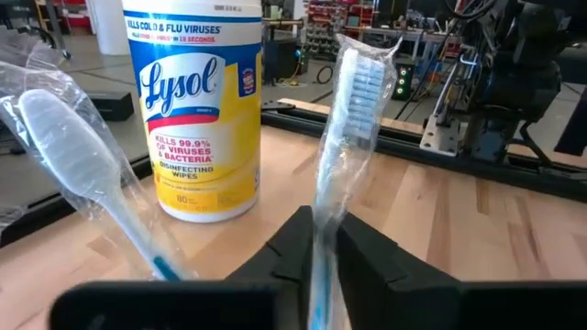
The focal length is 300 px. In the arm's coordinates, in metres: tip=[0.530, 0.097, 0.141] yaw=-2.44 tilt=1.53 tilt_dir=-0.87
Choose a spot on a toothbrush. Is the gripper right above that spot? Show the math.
Toothbrush: at (78, 157)
Going straight down, the gripper lands at: (323, 219)
Error right in the image ≈ -0.069 m
Error up in the image ≈ -0.023 m, after correcting for the viewing angle (in raw pixels, the point is above the landing spot)
Image right, in the arm's axes = (cos(yaw), sin(yaw)) = (cos(-2.44), sin(-2.44)) = (-0.764, -0.645)
Image up, in the arm's axes = (-sin(yaw), cos(yaw)) = (0.645, -0.764)
Move = error right × image right + error up × image up = -0.069 × (-0.764, -0.645) + (-0.023) × (0.645, -0.764) = (0.038, 0.062) m
Goal = tip + move = (0.530, 0.097) + (0.038, 0.062) = (0.568, 0.159) m
Length of the move = √(0.038² + 0.062²) = 0.073 m
Lined up (within 0.02 m)? 0.073 ≥ 0.02, so no
